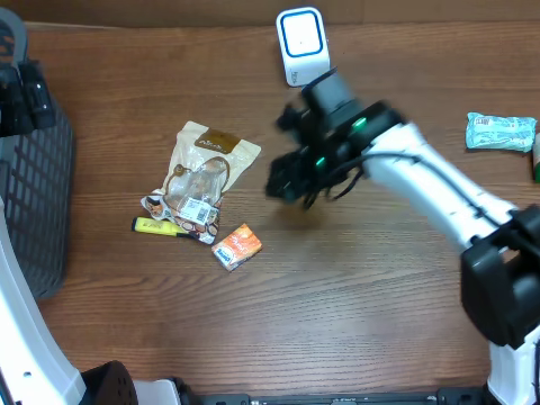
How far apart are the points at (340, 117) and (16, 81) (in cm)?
36.0
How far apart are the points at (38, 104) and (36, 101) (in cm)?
0.3
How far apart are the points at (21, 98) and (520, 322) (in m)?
0.53
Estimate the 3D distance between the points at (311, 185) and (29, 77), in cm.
37.5
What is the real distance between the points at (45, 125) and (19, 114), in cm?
3.3
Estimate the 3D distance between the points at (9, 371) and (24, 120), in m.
0.26
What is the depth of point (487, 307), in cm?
48.7
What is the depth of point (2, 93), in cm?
49.6
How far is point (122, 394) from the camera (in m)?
0.45
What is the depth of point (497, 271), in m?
0.47
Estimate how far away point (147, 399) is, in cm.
58.5
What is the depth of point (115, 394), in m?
0.44
